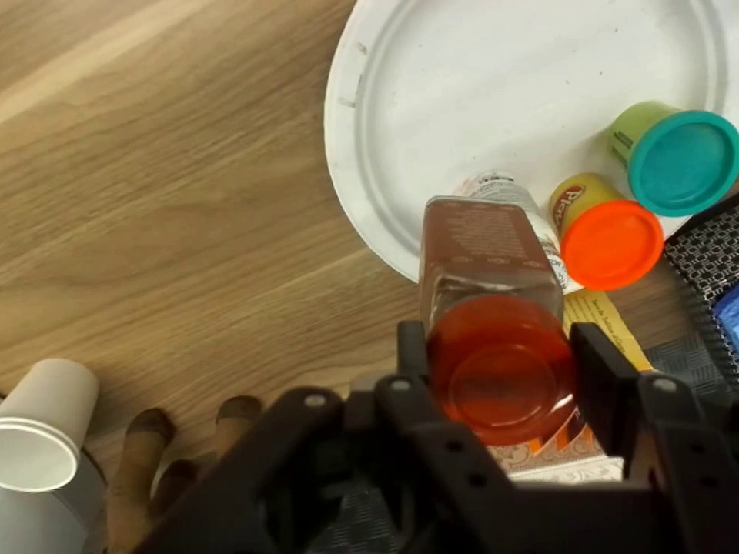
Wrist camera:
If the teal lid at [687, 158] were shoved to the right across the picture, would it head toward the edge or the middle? The edge
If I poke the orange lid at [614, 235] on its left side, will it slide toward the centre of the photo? No
